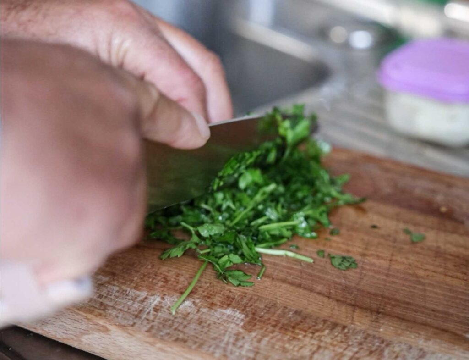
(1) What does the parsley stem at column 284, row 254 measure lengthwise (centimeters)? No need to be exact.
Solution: 4 cm.
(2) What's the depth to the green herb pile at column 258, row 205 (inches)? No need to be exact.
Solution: I'd say 27 in.
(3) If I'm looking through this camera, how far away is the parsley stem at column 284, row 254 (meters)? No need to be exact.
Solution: Looks like 0.64 m.
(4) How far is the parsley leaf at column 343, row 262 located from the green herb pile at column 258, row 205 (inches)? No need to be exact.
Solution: It comes to 3 in.
